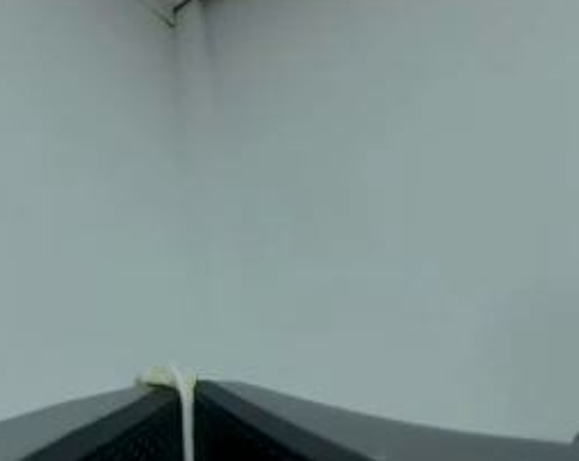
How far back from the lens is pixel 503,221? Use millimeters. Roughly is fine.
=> ~834mm.
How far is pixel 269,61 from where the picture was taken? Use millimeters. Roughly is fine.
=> ~1200mm.
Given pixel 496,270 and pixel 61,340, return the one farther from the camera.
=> Pixel 496,270.
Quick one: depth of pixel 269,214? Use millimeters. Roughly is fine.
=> ~1085mm.
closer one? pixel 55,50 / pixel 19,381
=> Pixel 19,381.
